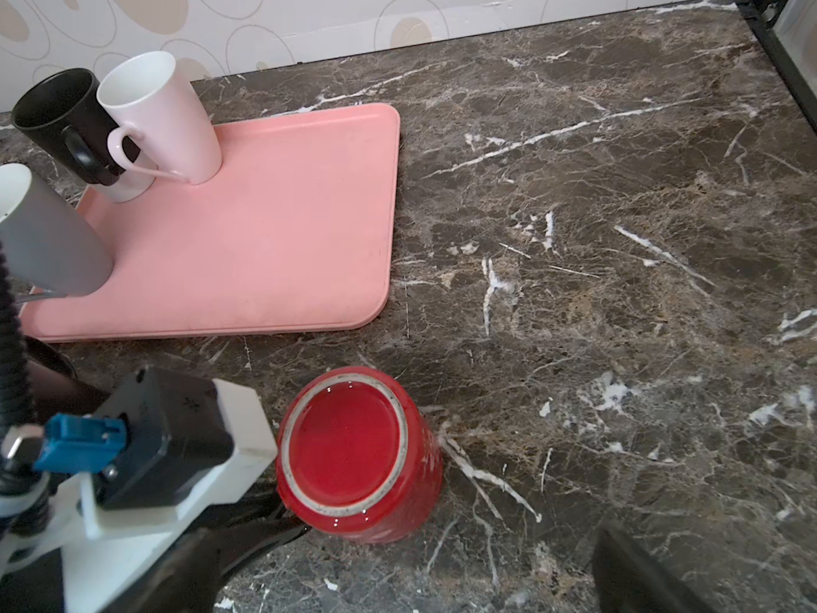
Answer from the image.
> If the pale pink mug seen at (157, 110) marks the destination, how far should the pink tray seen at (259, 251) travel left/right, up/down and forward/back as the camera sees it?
Left: 88 mm, up: 120 mm, back: 22 mm
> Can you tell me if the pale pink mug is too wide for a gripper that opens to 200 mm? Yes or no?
No
